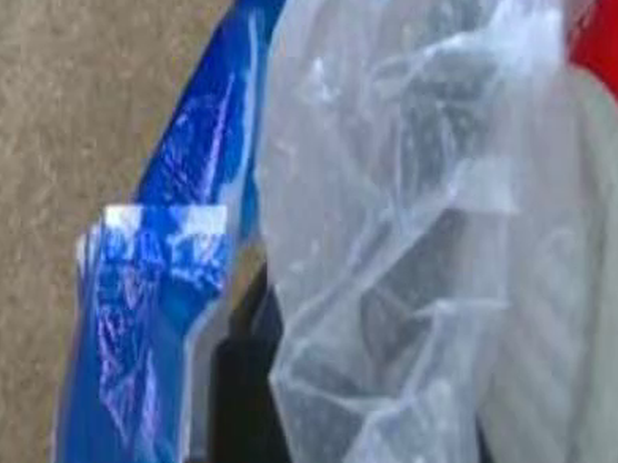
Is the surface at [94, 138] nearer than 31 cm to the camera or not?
No.
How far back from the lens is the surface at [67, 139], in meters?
The depth is 0.419 m.
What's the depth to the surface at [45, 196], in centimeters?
Looks like 40.4 cm.
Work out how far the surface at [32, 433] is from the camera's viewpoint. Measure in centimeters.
Close to 35.6 cm.
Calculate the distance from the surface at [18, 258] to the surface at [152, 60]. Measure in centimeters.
The distance is about 11.9 cm.
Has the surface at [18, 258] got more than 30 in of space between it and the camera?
No.
